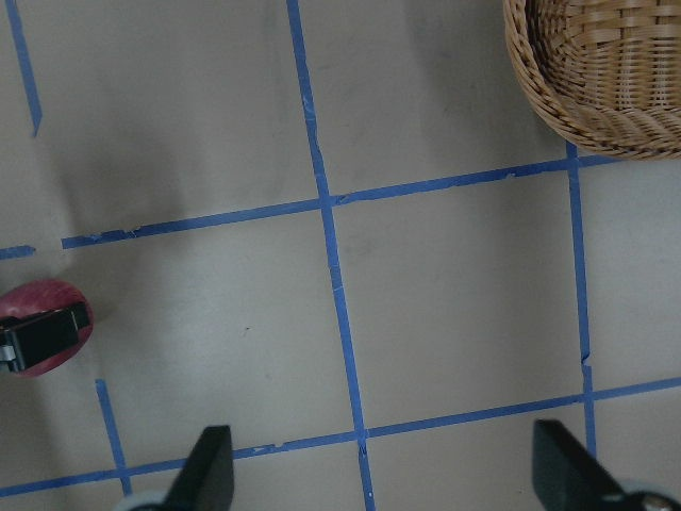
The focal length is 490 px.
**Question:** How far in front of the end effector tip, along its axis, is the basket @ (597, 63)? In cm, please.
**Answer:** about 30.1 cm

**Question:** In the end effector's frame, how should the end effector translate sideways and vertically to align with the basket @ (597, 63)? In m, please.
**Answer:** 0.213 m right, then 0.196 m up

